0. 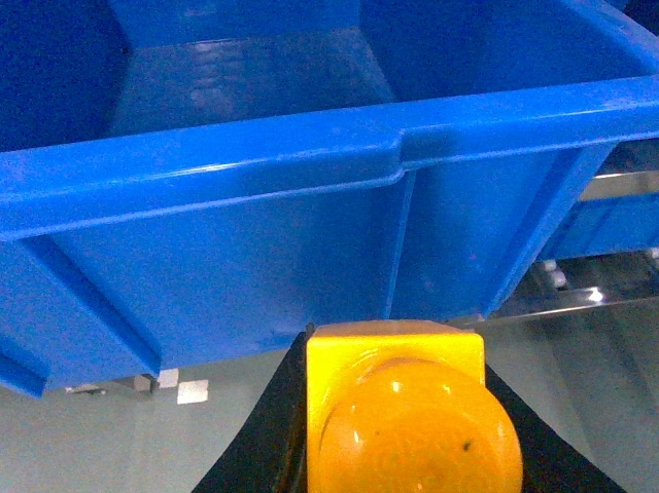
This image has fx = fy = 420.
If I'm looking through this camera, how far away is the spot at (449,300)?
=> 252 mm.
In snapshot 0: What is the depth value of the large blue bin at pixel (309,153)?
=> 122 mm.
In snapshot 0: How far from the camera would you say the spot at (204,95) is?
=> 469 mm.
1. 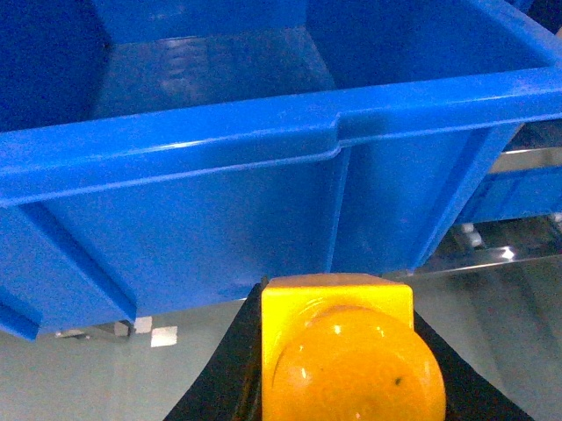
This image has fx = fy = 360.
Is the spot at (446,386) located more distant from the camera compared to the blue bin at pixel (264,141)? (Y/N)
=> N.
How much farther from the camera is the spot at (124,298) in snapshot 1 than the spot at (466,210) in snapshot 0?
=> 44 mm.
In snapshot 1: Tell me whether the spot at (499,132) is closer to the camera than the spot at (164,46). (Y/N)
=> Y.
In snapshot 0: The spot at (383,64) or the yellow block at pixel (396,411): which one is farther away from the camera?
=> The spot at (383,64).
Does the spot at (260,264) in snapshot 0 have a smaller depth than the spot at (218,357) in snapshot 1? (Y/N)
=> N.
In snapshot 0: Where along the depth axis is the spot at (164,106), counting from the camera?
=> 460 mm.
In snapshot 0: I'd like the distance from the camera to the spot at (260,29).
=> 540 mm.
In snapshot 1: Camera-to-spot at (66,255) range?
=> 163 mm.
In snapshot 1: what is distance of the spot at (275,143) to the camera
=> 126 mm.
